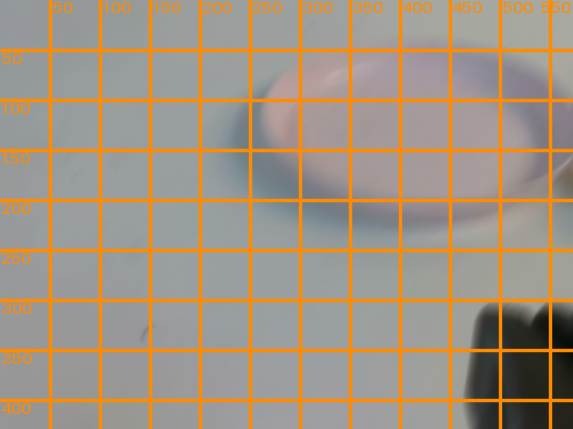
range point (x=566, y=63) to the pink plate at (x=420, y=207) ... 8.9 in
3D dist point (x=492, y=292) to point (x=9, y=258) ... 9.2 in
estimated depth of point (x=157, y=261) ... 12.4 in
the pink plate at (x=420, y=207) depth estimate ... 12.6 in
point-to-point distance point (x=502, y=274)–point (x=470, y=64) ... 7.5 in
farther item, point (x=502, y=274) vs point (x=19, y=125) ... point (x=19, y=125)
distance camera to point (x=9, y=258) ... 12.6 in
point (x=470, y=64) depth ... 17.4 in
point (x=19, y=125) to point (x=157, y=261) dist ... 6.8 in
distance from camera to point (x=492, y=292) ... 11.6 in
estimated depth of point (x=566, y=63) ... 18.4 in
